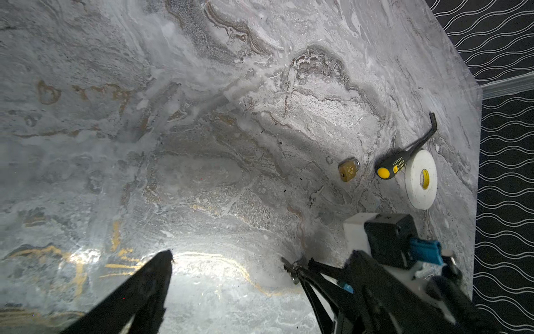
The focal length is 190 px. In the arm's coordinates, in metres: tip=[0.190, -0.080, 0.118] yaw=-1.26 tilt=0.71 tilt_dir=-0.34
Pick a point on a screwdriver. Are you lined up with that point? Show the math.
Screwdriver: pixel (393, 164)
Going straight down, the gripper lands at: (209, 217)
Offset right in the image ≈ 0.299 m
Offset up in the image ≈ 0.055 m
Image right, in the arm's axes = (cos(yaw), sin(yaw)) = (cos(-1.26), sin(-1.26)) = (0.306, -0.952)
Image up, in the arm's axes = (-sin(yaw), cos(yaw)) = (0.952, 0.306)
Move = offset right × image right + offset up × image up = 0.299 × (0.306, -0.952) + 0.055 × (0.952, 0.306) = (0.144, -0.268) m
Goal = tip + move = (0.190, -0.080) + (0.144, -0.268) = (0.334, -0.348) m
Distance to move = √(0.144² + (-0.268)²) = 0.304 m
Lined up (within 0.02 m)? 0.304 ≥ 0.02, so no
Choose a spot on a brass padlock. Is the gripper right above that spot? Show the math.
Brass padlock: pixel (349, 166)
Going straight down, the gripper lands at: (209, 217)
Offset right in the image ≈ 0.207 m
Offset up in the image ≈ 0.051 m
Image right, in the arm's axes = (cos(yaw), sin(yaw)) = (cos(-1.26), sin(-1.26)) = (0.306, -0.952)
Image up, in the arm's axes = (-sin(yaw), cos(yaw)) = (0.952, 0.306)
Move = offset right × image right + offset up × image up = 0.207 × (0.306, -0.952) + 0.051 × (0.952, 0.306) = (0.112, -0.181) m
Goal = tip + move = (0.190, -0.080) + (0.112, -0.181) = (0.302, -0.261) m
Distance to move = √(0.112² + (-0.181)²) = 0.213 m
Lined up (within 0.02 m)? 0.213 ≥ 0.02, so no
